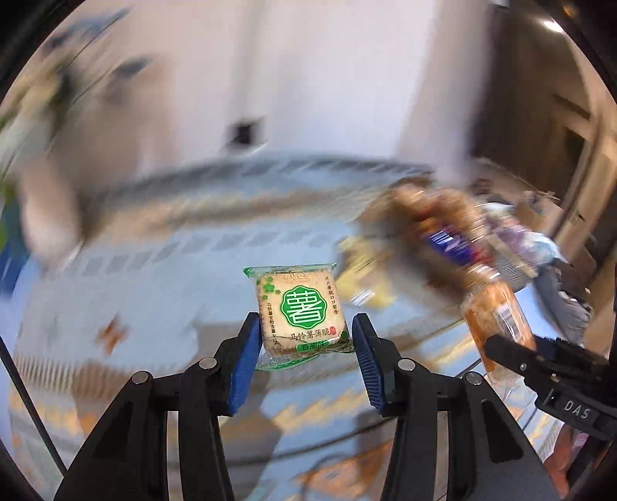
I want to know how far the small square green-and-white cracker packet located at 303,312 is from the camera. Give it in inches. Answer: 4.6 in
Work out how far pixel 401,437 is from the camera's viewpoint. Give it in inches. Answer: 1.8 in
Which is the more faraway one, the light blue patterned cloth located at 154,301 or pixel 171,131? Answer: pixel 171,131
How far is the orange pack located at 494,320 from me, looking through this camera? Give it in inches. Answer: 5.2 in
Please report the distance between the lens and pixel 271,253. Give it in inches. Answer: 10.5 in
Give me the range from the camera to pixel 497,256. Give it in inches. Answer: 10.4 in
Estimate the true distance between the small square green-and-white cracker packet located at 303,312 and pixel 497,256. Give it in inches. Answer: 12.5 in
